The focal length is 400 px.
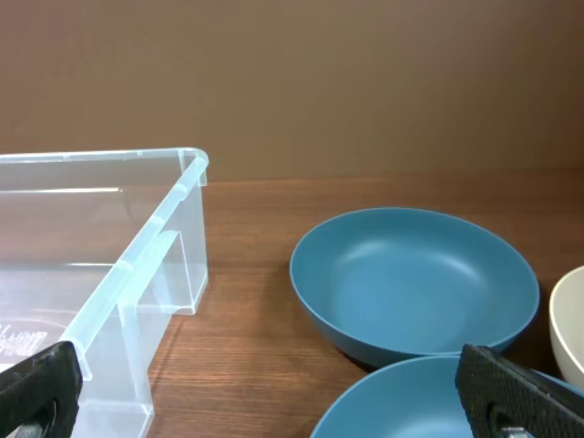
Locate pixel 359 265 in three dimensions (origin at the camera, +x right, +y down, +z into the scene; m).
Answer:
(0.070, 0.049, 0.414)

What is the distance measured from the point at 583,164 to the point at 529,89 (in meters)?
0.16

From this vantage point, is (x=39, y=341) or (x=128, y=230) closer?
(x=39, y=341)

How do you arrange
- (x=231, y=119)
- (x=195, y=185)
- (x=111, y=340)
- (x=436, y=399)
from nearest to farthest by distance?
(x=111, y=340), (x=436, y=399), (x=195, y=185), (x=231, y=119)

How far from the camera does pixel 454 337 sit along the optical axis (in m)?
0.33

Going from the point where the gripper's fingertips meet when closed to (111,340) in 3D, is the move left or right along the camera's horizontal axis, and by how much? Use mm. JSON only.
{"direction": "left", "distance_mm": 97}

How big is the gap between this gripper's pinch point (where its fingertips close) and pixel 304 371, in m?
0.23

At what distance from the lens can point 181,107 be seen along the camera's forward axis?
57.3 centimetres

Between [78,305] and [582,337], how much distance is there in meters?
0.44

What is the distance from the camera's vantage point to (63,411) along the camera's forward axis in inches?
3.35

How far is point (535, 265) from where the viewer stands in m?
0.41

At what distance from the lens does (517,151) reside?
0.60 metres

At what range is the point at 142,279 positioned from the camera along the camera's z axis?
24.5 cm

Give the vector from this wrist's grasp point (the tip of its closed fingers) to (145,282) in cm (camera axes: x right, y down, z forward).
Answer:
(-9.1, 0.6, 15.5)

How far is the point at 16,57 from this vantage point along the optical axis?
54.1 centimetres

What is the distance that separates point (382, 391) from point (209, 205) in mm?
383

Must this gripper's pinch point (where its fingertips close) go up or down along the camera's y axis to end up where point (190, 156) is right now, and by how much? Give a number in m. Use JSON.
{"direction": "up", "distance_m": 0.093}

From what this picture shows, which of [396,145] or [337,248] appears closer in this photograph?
[337,248]

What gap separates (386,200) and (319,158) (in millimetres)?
125

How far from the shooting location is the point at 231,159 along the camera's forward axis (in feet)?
2.01

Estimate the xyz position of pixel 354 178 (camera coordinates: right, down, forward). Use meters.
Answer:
(0.096, -0.063, 0.614)

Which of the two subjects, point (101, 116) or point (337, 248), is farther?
point (101, 116)

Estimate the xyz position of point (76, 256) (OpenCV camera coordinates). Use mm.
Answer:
(-245, 42, 437)

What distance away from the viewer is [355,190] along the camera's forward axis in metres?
0.58

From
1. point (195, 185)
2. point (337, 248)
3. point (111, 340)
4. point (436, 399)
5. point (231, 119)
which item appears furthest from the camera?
point (231, 119)

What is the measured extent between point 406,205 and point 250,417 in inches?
13.88

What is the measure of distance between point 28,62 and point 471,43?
0.61 metres
